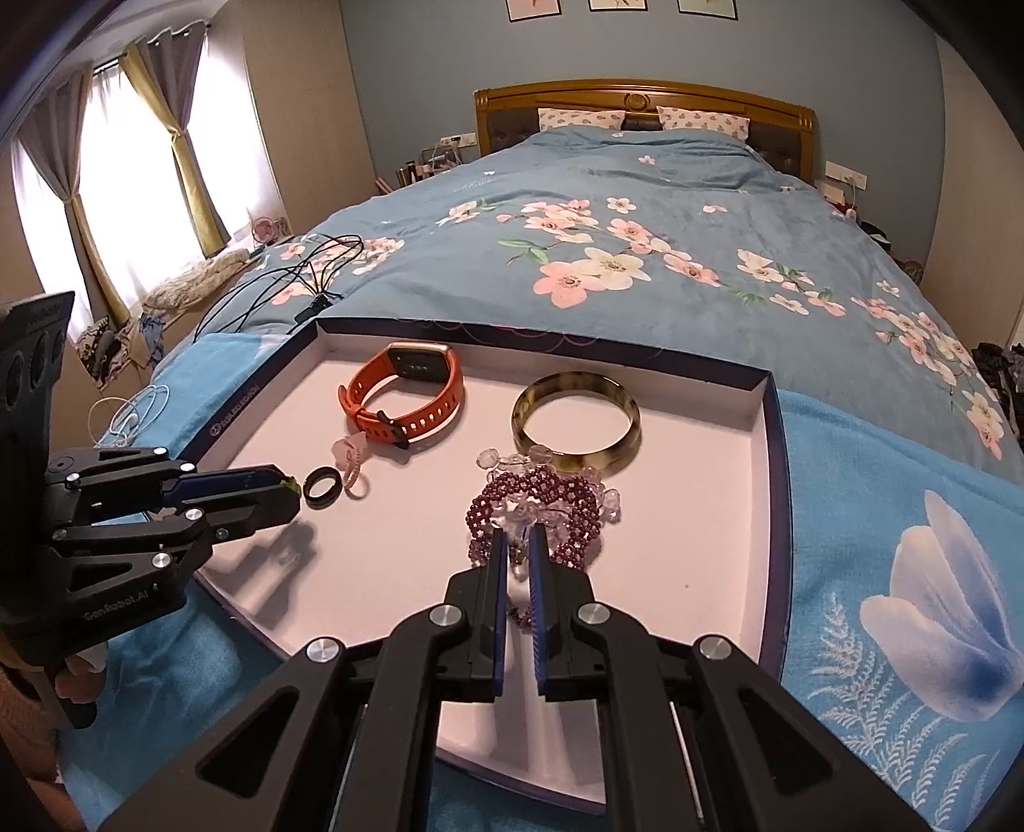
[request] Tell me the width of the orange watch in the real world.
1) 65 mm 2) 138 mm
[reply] 1)
